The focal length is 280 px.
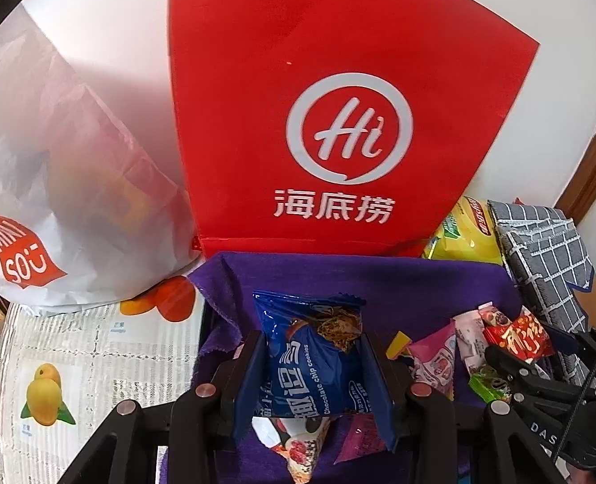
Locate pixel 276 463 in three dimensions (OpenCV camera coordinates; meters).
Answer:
(-0.018, 0.158, 0.150)

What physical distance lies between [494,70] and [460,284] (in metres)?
0.224

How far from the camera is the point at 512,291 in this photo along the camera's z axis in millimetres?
247

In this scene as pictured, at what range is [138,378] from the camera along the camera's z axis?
18.3 cm

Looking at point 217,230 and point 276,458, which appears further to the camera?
point 217,230

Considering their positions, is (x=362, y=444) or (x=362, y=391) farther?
(x=362, y=444)

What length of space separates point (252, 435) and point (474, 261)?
0.290m

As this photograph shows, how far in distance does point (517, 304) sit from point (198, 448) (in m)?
0.336

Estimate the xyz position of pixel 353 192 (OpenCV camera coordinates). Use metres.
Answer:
(0.042, -0.039, 0.204)

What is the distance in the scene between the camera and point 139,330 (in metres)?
0.213

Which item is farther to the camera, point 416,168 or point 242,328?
point 242,328

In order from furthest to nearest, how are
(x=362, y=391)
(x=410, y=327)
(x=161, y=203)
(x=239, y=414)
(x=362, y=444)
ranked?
(x=410, y=327) → (x=161, y=203) → (x=362, y=444) → (x=362, y=391) → (x=239, y=414)

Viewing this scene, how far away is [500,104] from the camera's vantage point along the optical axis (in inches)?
5.40

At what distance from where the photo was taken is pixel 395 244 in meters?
0.250

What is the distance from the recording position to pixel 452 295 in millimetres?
261

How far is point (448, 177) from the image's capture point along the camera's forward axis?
0.635 ft

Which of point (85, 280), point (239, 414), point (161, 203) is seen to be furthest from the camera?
point (161, 203)

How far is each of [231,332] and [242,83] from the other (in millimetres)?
176

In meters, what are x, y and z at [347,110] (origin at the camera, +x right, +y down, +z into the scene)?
(0.029, -0.083, 0.155)

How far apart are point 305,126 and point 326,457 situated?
230 millimetres

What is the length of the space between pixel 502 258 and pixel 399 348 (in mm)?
250

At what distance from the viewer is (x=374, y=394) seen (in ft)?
0.260

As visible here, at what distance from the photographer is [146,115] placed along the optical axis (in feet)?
0.773
